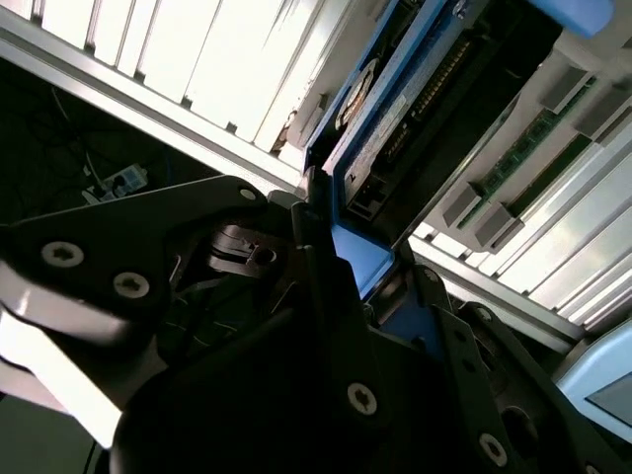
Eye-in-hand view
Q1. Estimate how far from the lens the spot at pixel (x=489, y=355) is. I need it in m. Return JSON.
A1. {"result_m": 0.109}

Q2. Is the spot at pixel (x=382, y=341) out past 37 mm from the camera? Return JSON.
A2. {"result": true}

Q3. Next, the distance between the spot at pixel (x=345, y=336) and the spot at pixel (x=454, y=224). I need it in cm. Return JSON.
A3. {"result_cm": 26.3}

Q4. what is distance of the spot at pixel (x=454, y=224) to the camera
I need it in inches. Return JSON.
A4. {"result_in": 12.4}

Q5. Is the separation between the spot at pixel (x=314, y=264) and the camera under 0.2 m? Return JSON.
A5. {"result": true}

